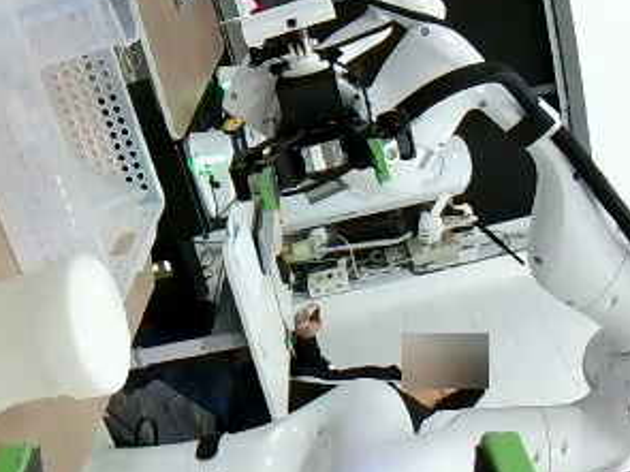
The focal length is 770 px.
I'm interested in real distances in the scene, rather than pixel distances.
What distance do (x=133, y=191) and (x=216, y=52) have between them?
5.900ft

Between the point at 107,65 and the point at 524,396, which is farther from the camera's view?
the point at 524,396

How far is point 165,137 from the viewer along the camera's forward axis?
1.86 m

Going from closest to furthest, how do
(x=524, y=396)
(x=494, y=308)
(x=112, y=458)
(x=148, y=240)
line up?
(x=148, y=240), (x=112, y=458), (x=524, y=396), (x=494, y=308)

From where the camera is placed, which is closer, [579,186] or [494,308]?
[579,186]

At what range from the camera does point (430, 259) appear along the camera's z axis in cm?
494.8

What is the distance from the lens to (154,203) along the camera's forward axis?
72.9 cm

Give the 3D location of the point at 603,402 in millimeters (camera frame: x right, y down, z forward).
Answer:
(312, 177, 782)

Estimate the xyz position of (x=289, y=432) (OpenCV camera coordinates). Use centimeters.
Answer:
(-2.7, 21.8, 83.9)

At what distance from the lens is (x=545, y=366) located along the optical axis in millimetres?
3978

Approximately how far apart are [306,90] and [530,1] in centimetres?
414.7

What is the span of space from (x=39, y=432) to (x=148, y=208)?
0.26m

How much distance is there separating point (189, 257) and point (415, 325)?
2.28 m

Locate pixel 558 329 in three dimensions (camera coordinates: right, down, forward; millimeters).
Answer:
(1381, 526, 4215)

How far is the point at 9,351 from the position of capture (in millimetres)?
247

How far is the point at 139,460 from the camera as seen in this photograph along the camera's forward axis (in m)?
0.82

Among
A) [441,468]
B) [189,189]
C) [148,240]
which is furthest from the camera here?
[189,189]

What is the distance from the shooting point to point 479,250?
496.9 cm

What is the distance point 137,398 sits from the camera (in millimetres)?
2682

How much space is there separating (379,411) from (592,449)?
0.783 ft

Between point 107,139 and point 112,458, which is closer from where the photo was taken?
point 107,139

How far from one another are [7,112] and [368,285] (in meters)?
4.58

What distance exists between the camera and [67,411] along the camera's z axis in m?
0.59
